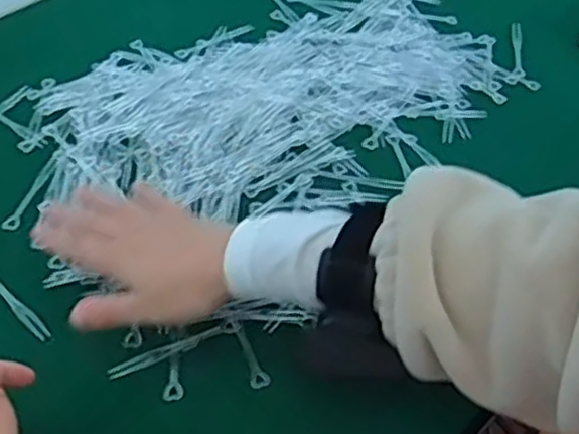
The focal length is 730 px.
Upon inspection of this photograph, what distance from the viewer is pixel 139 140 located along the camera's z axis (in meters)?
0.62

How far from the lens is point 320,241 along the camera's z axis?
42.7 centimetres

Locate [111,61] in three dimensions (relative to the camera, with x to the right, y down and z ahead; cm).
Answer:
(-15.7, -13.7, 69.2)

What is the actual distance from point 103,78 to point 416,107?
0.904ft

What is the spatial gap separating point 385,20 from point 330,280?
38.7cm

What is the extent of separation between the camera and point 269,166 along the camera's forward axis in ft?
1.96

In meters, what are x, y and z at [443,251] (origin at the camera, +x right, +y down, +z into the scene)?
(0.082, 0.018, 0.382)

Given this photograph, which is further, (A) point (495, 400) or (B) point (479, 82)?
(B) point (479, 82)

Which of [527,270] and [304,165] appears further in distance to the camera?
[304,165]

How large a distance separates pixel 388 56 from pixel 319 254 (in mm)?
316

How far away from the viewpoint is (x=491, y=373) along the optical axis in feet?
1.24

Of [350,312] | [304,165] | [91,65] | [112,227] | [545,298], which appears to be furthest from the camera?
[91,65]

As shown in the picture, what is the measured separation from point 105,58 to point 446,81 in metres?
0.31

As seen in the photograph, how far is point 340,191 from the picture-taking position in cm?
57.5

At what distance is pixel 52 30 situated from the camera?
73.7 centimetres

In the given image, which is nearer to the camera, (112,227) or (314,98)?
(112,227)

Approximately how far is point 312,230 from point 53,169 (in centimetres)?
26.2

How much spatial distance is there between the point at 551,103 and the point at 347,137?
7.53 inches

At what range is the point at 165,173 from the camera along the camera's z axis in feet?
1.96

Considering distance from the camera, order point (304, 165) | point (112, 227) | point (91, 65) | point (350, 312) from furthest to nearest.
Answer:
point (91, 65) > point (304, 165) > point (112, 227) > point (350, 312)

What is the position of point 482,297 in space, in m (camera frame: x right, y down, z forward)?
(0.100, 0.042, 0.368)

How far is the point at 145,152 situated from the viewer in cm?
61.3

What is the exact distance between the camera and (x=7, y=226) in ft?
1.88
